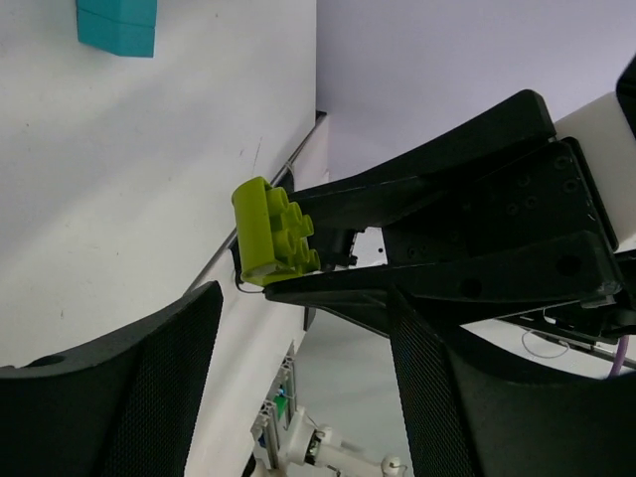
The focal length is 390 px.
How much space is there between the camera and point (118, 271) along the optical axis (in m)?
0.330

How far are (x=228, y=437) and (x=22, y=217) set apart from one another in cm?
59.9

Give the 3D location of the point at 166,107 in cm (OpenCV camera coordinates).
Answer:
(-13.0, -11.5, 33.4)

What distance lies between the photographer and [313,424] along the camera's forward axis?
3.774ft

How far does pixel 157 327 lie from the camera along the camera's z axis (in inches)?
3.76

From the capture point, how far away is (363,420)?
6.226 ft

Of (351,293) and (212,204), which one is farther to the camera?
(212,204)

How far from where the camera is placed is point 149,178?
1.107 ft

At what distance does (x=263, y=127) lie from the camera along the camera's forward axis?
531 millimetres

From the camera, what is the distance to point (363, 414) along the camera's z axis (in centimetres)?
185.8

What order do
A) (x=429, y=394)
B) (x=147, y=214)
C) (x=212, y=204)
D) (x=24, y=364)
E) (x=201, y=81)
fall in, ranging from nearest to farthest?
(x=429, y=394) < (x=24, y=364) < (x=147, y=214) < (x=201, y=81) < (x=212, y=204)

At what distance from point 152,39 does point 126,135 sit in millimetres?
78

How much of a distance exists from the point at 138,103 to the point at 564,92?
60.4 centimetres

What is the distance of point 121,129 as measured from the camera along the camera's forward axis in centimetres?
29.4

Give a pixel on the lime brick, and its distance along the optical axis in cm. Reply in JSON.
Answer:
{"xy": [273, 230], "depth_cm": 14.9}

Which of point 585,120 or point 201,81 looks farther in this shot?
point 201,81

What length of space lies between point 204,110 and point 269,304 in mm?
437

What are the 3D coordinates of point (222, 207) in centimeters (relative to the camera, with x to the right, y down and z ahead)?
(-11.5, -4.1, 47.5)
